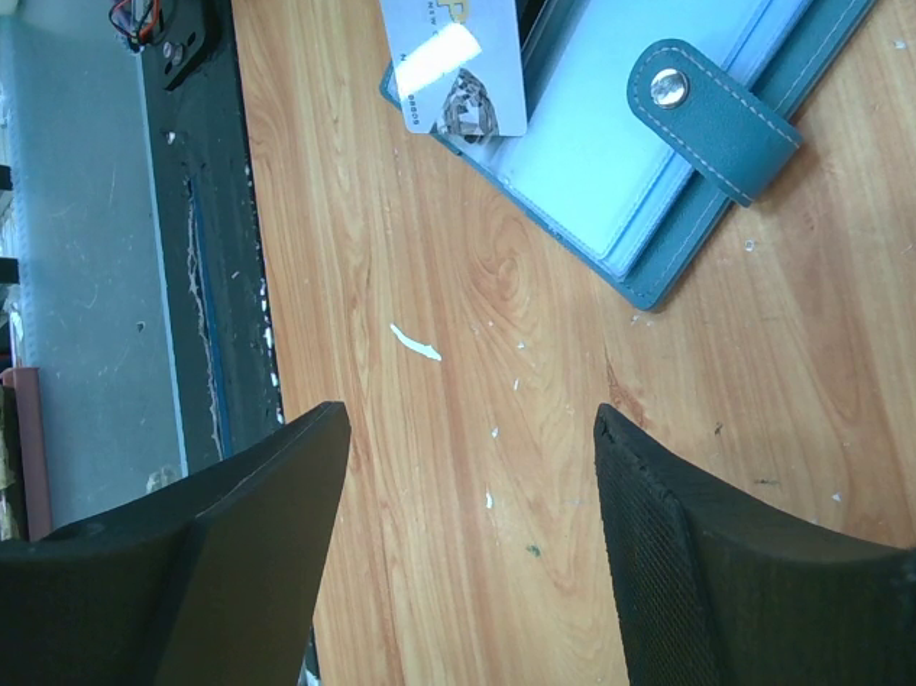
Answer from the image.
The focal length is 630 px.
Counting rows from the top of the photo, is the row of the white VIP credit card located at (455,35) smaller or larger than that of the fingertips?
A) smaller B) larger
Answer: A) smaller
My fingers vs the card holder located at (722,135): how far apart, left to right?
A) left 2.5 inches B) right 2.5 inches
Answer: B) right 2.5 inches
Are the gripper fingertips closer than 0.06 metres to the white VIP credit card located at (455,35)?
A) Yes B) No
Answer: B) No
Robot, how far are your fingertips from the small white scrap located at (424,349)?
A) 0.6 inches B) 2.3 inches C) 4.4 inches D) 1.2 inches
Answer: C) 4.4 inches
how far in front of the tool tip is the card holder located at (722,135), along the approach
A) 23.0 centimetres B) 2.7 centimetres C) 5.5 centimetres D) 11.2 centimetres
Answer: C) 5.5 centimetres
